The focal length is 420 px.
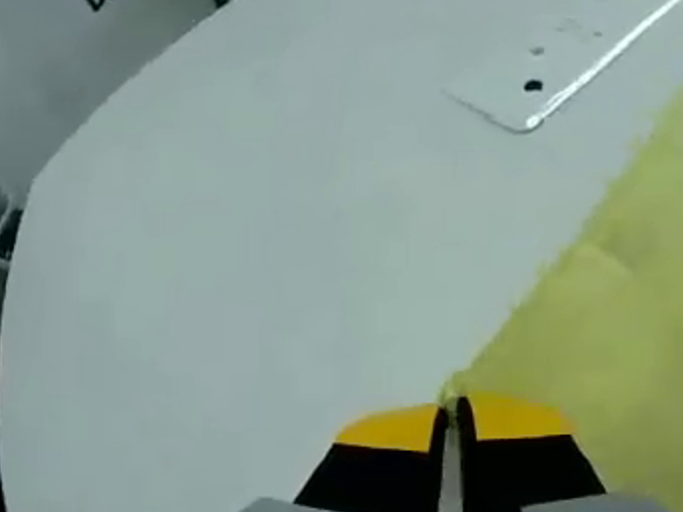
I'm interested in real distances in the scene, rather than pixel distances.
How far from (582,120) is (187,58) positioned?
49.3cm

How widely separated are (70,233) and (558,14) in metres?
0.45

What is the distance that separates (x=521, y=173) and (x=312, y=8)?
1.096 feet

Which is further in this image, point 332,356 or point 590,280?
point 332,356

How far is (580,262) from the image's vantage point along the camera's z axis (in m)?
0.13

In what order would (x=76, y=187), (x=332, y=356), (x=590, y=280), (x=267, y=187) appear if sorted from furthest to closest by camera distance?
1. (x=76, y=187)
2. (x=267, y=187)
3. (x=332, y=356)
4. (x=590, y=280)

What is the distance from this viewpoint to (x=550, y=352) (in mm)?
119

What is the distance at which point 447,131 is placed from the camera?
0.20 meters

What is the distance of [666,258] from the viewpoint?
112 mm

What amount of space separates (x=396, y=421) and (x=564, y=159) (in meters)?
0.13

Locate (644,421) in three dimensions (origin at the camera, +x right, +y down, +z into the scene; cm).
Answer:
(8.3, 5.2, 9.2)

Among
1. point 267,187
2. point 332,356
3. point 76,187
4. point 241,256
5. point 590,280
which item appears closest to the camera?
point 590,280

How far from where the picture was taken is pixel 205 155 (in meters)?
0.29

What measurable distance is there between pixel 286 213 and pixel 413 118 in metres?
0.08

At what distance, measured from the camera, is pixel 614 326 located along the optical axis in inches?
4.40

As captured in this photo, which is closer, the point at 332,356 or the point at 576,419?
the point at 576,419

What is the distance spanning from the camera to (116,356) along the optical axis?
0.728 feet

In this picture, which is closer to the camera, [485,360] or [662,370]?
[662,370]

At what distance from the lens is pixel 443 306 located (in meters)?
0.15

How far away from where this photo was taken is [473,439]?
3.32 inches

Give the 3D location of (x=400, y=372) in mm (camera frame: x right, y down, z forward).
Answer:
(19, 41, 144)

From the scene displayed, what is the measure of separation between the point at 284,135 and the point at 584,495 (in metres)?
0.25

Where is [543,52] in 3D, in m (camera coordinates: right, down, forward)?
(0.111, -0.116, 0.199)
